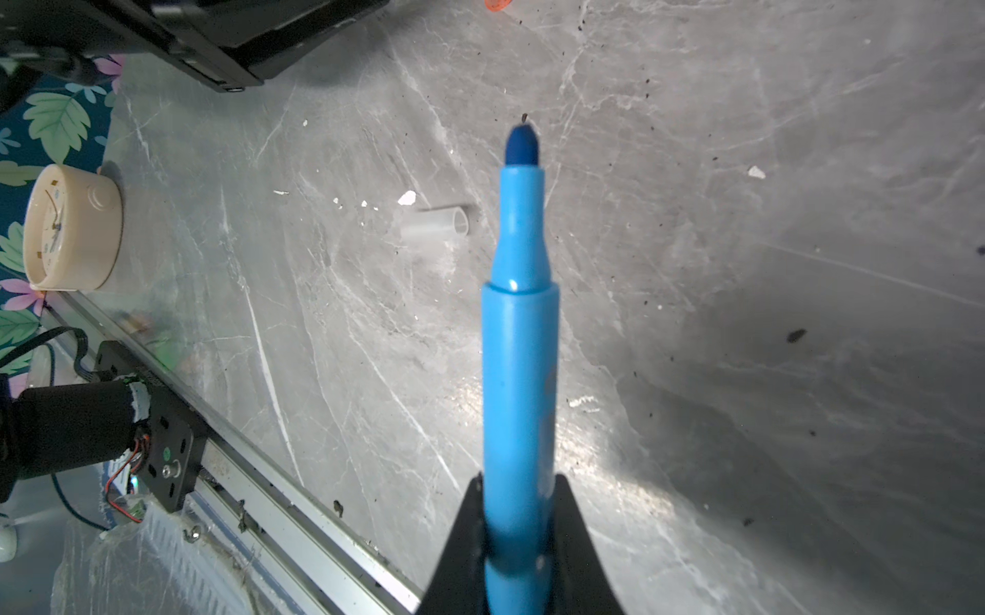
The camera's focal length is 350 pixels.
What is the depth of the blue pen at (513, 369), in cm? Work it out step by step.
True size ≈ 1.3 cm
Endpoints: (483, 369), (556, 369)
Size in the image = 556 - 483 = 73 px
Depth = focal length · true size / size in the image = 350 · 1.3 / 73 = 6.2 cm
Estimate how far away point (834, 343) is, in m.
0.123
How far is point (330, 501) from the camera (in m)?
0.219
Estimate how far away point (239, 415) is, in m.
0.264
